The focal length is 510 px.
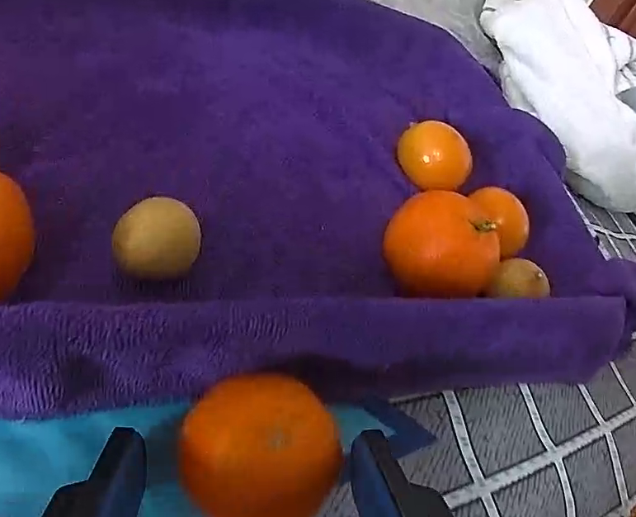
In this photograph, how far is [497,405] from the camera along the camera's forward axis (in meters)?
0.176

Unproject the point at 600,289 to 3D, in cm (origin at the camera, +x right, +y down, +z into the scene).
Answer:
(12.6, 1.0, 20.0)

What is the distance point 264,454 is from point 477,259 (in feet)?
0.327

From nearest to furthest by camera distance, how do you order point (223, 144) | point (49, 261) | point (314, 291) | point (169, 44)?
point (49, 261) < point (314, 291) < point (223, 144) < point (169, 44)

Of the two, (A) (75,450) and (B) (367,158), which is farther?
(B) (367,158)

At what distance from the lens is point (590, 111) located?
0.987 feet

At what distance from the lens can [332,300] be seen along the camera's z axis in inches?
4.75

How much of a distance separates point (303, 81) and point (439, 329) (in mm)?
153

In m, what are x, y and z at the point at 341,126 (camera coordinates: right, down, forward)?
(0.011, -0.060, 0.228)

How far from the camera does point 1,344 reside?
0.276 ft

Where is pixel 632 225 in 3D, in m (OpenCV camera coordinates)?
(0.267, -0.034, 0.370)

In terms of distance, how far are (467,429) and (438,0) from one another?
1.142 feet

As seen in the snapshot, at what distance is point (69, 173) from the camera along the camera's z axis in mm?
149

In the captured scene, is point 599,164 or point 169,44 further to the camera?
point 599,164

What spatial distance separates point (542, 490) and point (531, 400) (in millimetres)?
38

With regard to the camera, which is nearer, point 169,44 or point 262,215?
point 262,215

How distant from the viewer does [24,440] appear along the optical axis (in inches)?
3.97

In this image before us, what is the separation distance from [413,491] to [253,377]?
0.045 metres

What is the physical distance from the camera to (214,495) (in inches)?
3.90

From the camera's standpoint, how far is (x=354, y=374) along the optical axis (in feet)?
0.445

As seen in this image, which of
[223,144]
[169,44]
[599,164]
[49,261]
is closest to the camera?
[49,261]

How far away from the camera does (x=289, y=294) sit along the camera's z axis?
0.158 m

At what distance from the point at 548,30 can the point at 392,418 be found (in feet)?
1.061
